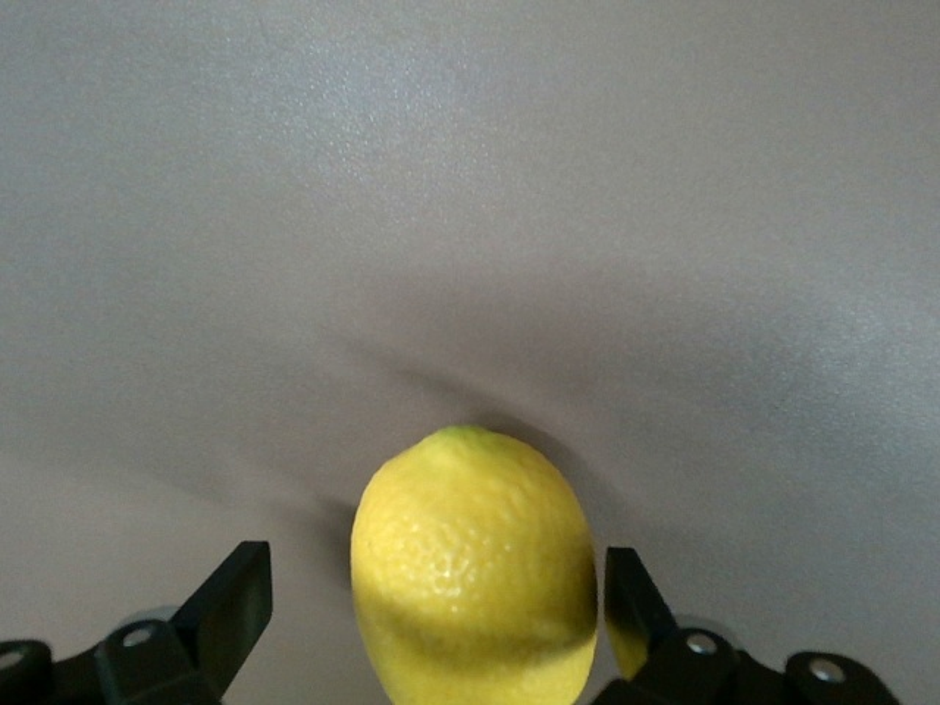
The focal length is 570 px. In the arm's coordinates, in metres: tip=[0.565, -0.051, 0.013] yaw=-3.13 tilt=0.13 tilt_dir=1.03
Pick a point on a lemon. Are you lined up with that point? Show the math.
Lemon: at (475, 583)
Going straight down, the gripper lands at: (438, 574)
Error right in the image ≈ 0.013 m
Error up in the image ≈ 0.022 m
Image right, in the arm's axes = (cos(yaw), sin(yaw)) = (cos(-3.13), sin(-3.13)) = (-1.000, -0.012)
Image up, in the arm's axes = (-sin(yaw), cos(yaw)) = (0.012, -1.000)
Move = error right × image right + error up × image up = 0.013 × (-1.000, -0.012) + 0.022 × (0.012, -1.000) = (-0.013, -0.022) m
New position = tip + move = (0.565, -0.051) + (-0.013, -0.022) = (0.552, -0.073) m
Length of the move = √((-0.013)² + (-0.022)²) = 0.026 m
Lined up (within 0.02 m)? 0.026 ≥ 0.02, so no
